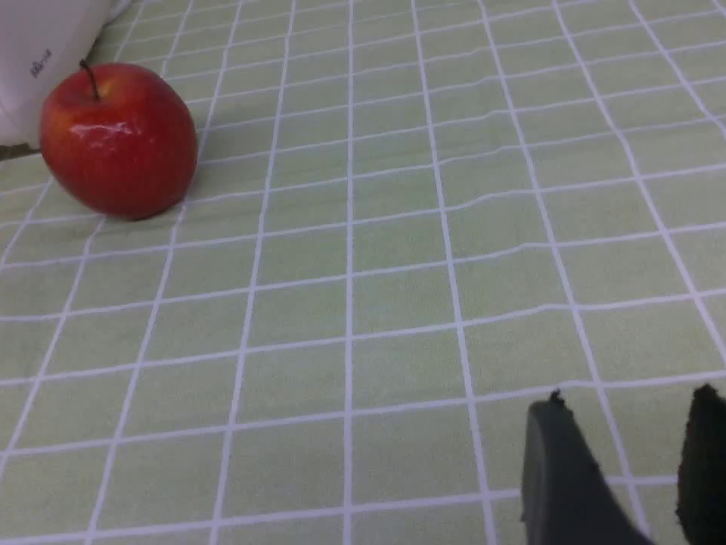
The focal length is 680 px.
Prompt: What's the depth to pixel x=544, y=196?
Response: Roughly 33.9 centimeters

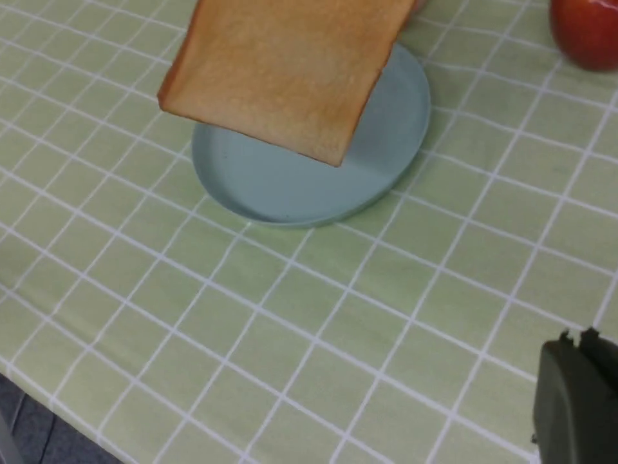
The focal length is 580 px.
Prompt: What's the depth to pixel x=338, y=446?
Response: Roughly 34.1 centimeters

